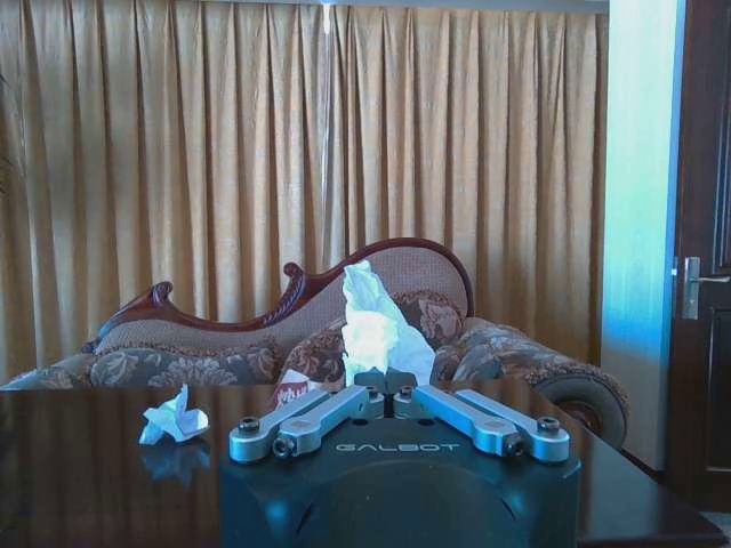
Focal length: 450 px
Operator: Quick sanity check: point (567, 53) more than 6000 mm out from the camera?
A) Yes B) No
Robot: B
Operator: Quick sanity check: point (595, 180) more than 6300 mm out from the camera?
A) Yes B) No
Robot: B
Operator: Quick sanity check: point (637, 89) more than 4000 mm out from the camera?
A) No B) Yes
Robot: A
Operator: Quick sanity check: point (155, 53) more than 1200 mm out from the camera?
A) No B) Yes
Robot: B
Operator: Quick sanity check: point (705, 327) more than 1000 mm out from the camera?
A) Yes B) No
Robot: A
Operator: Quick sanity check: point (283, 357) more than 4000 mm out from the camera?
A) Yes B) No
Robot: B
